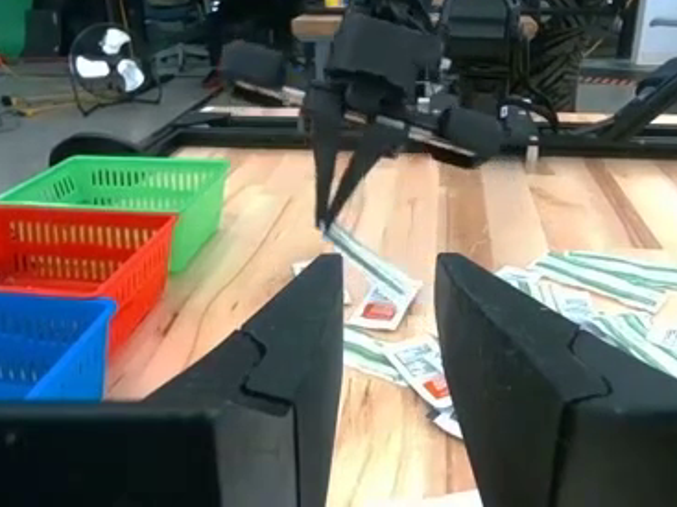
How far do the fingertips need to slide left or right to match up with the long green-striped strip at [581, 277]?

right by 6.4 in

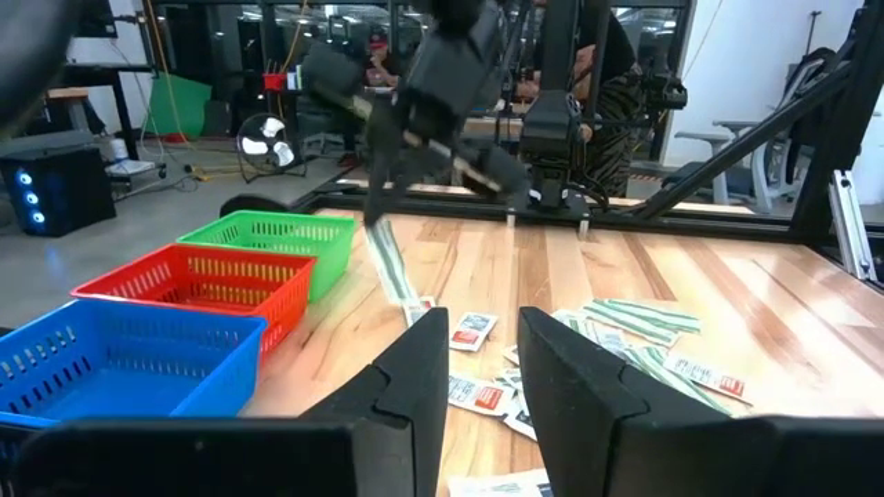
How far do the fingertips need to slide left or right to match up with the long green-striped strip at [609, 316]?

right by 5.9 in

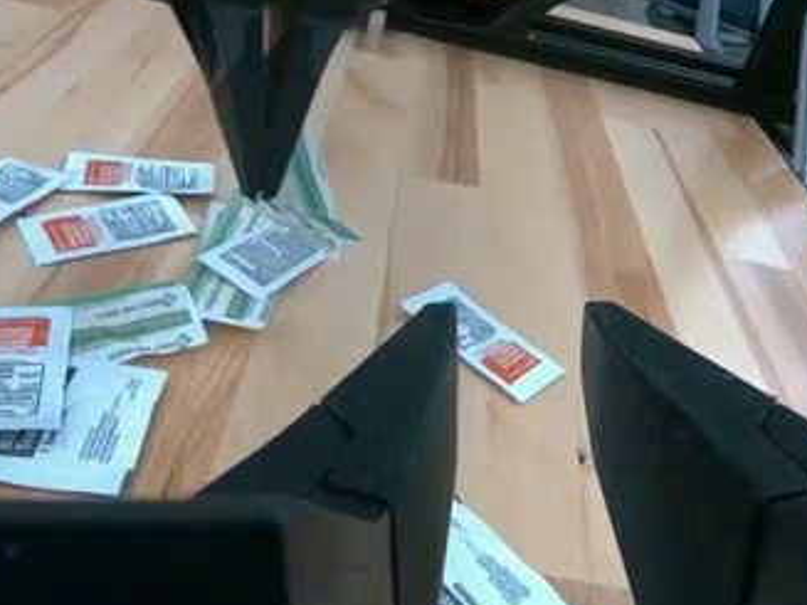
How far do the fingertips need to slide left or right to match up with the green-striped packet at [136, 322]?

left by 4.8 in

